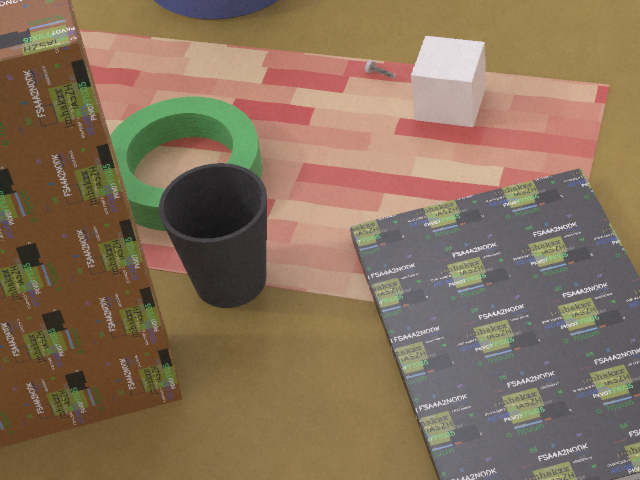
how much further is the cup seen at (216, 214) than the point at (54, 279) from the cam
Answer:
Something like 15 centimetres.
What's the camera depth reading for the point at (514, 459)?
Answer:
I'd estimate 84 centimetres.
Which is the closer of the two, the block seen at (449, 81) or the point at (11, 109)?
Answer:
It looks like the point at (11, 109) is nearer.
